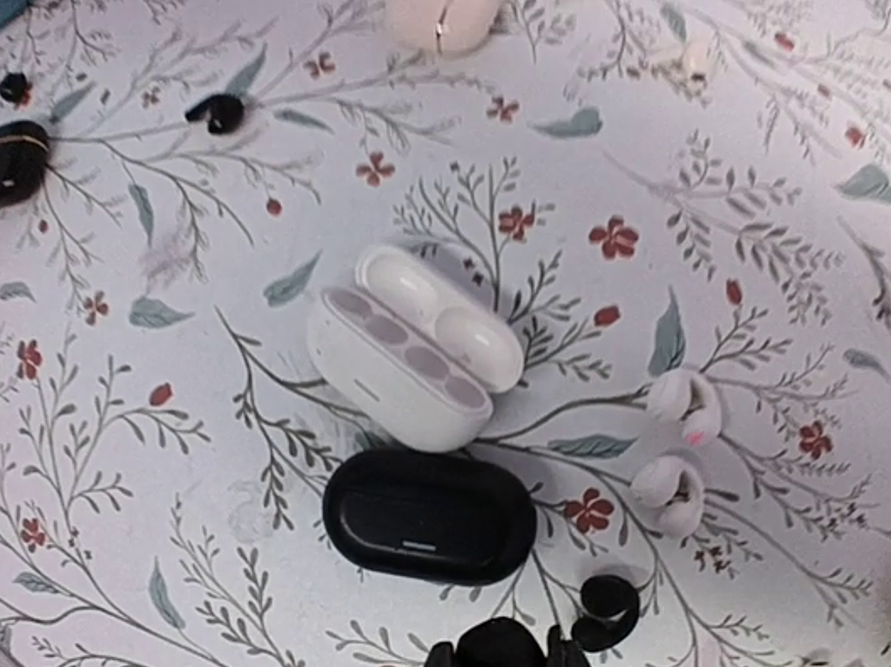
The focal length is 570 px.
If your backpack had only a little room left, which would be harder to squeeze in: the black earbud located at [607, 597] or the black case located at [439, 518]? the black case
Which would need a smaller patch of clear table to be put down, the black earbud located at [607, 597] or the black case located at [439, 518]? the black earbud
Moving the black earbud located at [607, 597] which way, right or left, would make it more off-centre in the picture? right
